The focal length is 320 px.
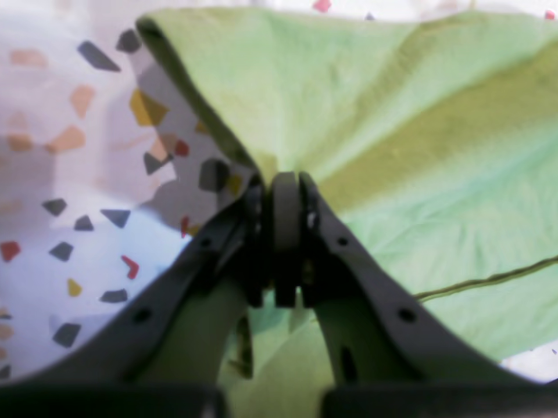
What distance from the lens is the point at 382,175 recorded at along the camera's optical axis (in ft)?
0.48

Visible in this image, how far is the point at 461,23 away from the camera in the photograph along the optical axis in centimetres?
15.0

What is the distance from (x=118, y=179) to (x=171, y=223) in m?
0.03

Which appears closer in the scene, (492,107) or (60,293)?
(60,293)

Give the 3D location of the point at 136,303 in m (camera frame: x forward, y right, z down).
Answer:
(0.067, -0.031, 0.020)

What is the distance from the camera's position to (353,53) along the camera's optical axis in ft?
0.43

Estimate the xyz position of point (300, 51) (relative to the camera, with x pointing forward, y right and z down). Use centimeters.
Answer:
(12.4, 0.9, -6.2)

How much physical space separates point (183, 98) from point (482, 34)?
0.472 ft

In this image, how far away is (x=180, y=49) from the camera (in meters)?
0.11

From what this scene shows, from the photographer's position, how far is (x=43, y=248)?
0.12 m

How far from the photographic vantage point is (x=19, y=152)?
4.33 inches

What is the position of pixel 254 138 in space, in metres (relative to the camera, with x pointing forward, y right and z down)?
(0.119, -0.009, -0.027)

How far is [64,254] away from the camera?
0.413 ft

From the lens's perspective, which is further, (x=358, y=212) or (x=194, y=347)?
(x=358, y=212)

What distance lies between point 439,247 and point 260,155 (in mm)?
129

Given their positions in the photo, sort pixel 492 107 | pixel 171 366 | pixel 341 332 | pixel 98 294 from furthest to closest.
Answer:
pixel 492 107, pixel 98 294, pixel 341 332, pixel 171 366

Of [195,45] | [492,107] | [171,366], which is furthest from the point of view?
[492,107]

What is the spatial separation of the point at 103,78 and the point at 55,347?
11.6cm

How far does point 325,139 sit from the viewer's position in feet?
0.45

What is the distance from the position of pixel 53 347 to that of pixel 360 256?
14.0 centimetres

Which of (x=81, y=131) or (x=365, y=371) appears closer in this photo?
(x=365, y=371)

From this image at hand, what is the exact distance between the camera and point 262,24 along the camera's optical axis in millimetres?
117

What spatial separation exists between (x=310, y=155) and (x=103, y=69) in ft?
0.28
